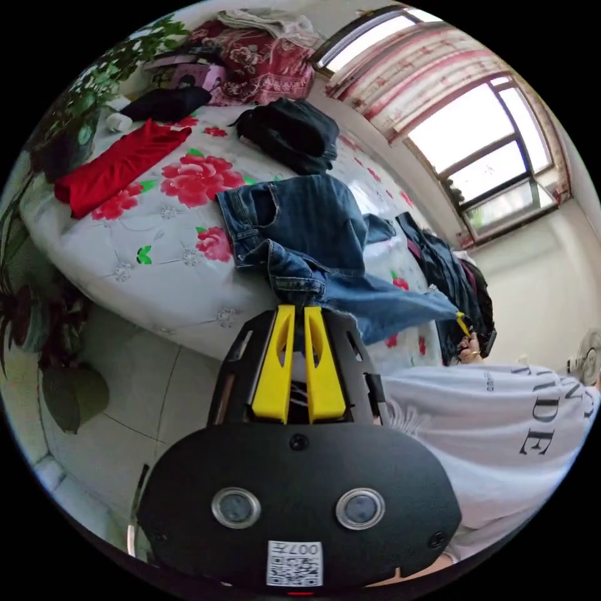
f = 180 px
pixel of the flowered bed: column 169, row 275
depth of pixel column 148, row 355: 0.68 metres
